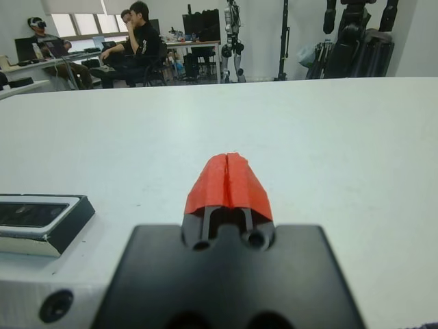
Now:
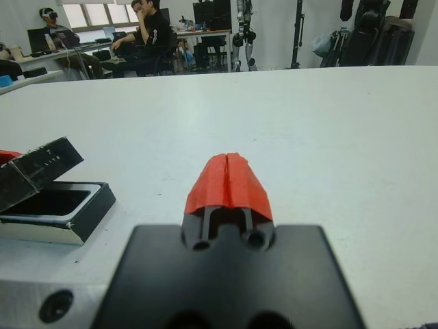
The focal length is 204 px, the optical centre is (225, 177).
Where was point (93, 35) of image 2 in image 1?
[82, 45]
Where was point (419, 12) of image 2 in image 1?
[398, 25]
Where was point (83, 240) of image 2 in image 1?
[60, 252]
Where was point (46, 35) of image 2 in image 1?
[33, 44]
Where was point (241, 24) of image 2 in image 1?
[229, 36]
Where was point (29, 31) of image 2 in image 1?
[16, 40]
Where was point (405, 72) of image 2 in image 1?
[381, 84]
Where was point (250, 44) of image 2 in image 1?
[239, 55]
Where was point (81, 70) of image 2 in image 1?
[69, 79]
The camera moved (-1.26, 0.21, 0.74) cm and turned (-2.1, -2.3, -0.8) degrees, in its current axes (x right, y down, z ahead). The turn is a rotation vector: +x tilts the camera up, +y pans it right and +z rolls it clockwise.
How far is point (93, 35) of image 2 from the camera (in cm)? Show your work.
In image 1: (82, 45)
Lens distortion: small
Corrected for the turn = (82, 45) rotated by (2.1, 2.3, 0.8) degrees = (92, 36)
Parallax in x = 92 - 93 = -1 px, too small to triangulate
Depth ≈ 286.4 cm
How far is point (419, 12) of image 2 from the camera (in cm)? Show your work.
In image 1: (398, 25)
Lens distortion: too large to triangulate
Depth ≈ 160.7 cm
